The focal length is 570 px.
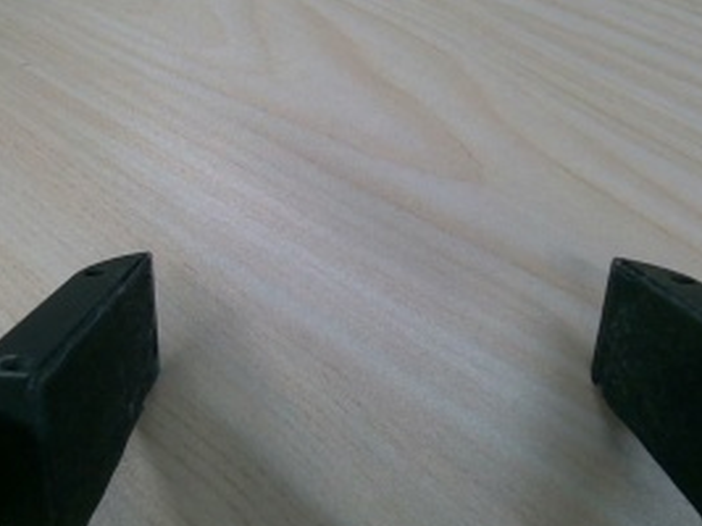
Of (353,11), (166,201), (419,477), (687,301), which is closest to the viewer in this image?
(687,301)

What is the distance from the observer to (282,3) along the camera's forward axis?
0.482 feet

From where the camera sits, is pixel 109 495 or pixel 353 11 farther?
pixel 353 11

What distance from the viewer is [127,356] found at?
0.252ft

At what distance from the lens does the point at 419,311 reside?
0.110 m

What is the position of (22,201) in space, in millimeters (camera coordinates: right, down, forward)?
(-70, -13, 116)

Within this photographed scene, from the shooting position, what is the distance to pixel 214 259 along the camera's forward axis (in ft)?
0.369

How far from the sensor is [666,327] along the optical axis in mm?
78

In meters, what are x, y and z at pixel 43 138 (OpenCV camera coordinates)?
(-0.070, -0.028, 0.124)

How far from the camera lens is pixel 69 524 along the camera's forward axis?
6.2 cm

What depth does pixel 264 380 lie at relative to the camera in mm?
102

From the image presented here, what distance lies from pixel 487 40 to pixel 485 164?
0.039 metres

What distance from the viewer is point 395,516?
93 mm

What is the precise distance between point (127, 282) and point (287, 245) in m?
0.042

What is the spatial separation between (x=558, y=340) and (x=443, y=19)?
0.286 feet

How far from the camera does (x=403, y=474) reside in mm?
96

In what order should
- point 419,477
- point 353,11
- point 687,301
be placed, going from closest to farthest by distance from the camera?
1. point 687,301
2. point 419,477
3. point 353,11

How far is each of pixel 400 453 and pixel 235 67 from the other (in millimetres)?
96

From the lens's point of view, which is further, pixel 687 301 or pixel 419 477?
pixel 419 477

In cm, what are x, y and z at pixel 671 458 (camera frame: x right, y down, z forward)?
(4.2, 2.6, 7.8)

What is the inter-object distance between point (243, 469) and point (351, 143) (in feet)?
0.234
